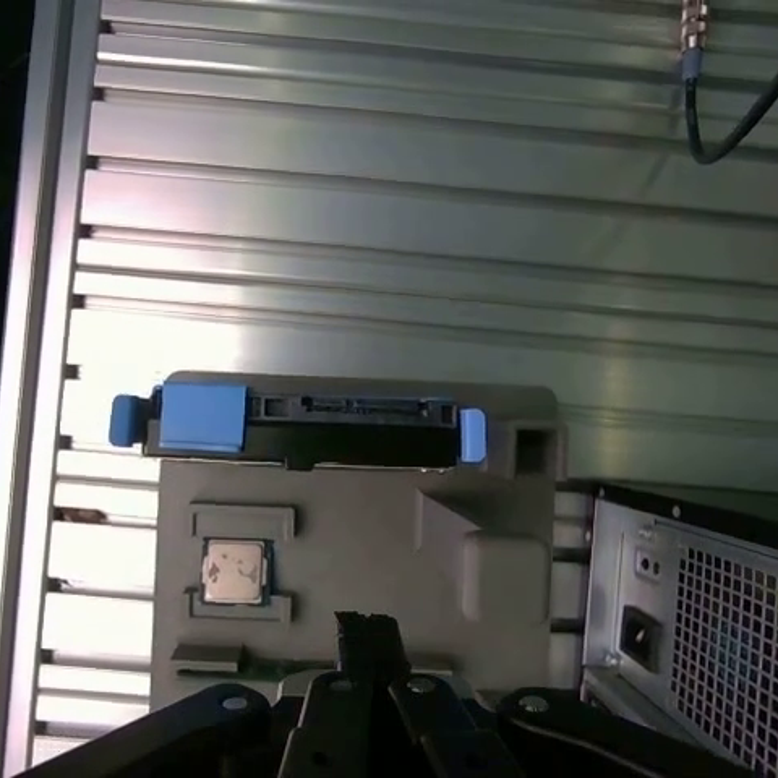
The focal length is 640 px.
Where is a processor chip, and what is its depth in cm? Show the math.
Position in the image: (234, 574)
Opposite edges: (203, 572), (266, 572)
Size in the image = 266 - 203 = 63 px
Real size ≈ 3.4 cm
Depth = focal length * real size / size in the image = 640 * 3.4 / 63 = 34.5 cm
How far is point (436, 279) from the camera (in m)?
0.363
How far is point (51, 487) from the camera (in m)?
0.358
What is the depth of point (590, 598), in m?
0.350
